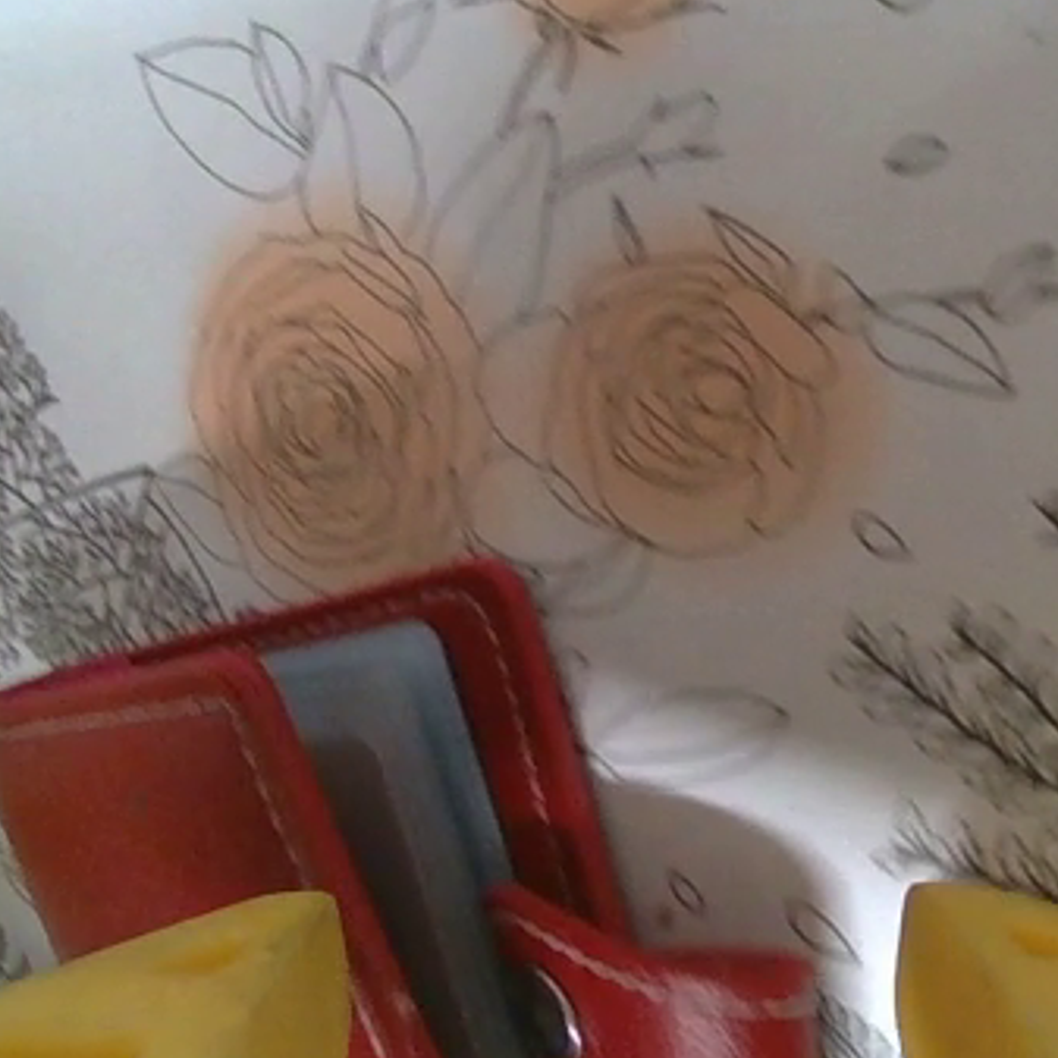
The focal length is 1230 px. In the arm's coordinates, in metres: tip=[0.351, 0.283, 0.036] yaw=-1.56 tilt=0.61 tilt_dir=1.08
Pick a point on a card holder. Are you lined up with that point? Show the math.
Card holder: at (164, 783)
Where the gripper would land if lowered straight down: (742, 837)
Error right in the picture: about -0.044 m
Error up in the picture: about 0.005 m
Picture right, in the arm's axes = (cos(yaw), sin(yaw)) = (cos(-1.56), sin(-1.56)) = (0.011, -1.000)
Picture up, in the arm's axes = (-sin(yaw), cos(yaw)) = (1.000, 0.011)
Move = error right * picture right + error up * picture up = -0.044 * (0.011, -1.000) + 0.005 * (1.000, 0.011) = (0.005, 0.044) m
Target = tip + move = (0.351, 0.283) + (0.005, 0.044) = (0.356, 0.327) m
Distance to move = sqrt(0.005^2 + 0.044^2) = 0.044 m
Lined up (within 0.02 m)? 0.044 >= 0.02, so no
